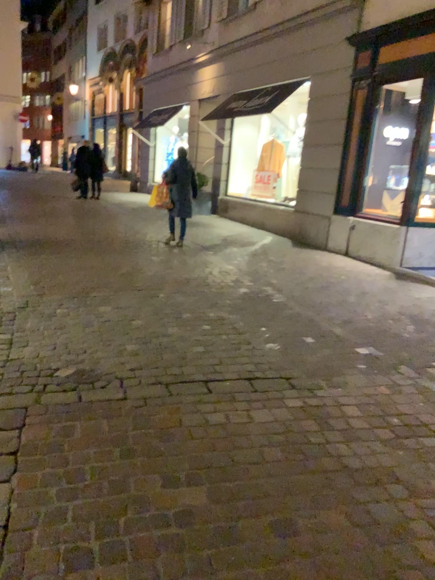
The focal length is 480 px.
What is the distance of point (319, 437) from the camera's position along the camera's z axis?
244 cm

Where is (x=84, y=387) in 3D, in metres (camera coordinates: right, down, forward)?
(-0.76, 0.59, 2.76)

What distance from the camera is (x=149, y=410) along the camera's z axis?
257 cm

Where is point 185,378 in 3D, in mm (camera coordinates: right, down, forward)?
(-191, 586, 2988)

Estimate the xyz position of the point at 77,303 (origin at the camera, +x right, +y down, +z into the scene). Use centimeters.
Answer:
(-121, 17, 418)

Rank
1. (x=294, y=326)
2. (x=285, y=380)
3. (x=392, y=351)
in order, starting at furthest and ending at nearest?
(x=294, y=326) > (x=392, y=351) > (x=285, y=380)

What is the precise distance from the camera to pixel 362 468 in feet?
7.29

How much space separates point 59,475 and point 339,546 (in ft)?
3.72

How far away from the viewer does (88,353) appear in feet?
10.6

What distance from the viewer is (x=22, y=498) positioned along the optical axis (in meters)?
1.86

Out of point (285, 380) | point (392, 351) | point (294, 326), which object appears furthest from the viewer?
point (294, 326)

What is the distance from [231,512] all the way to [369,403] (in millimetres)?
1329

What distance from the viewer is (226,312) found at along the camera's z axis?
4289 mm

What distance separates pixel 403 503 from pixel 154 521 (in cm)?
104

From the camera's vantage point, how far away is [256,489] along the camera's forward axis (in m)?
2.01

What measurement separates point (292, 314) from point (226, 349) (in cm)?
111

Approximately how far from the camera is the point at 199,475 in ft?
6.76

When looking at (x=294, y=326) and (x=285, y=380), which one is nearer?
(x=285, y=380)

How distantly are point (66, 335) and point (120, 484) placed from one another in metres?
1.74

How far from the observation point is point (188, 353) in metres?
3.37

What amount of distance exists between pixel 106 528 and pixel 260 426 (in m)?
0.99

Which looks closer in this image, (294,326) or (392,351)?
(392,351)
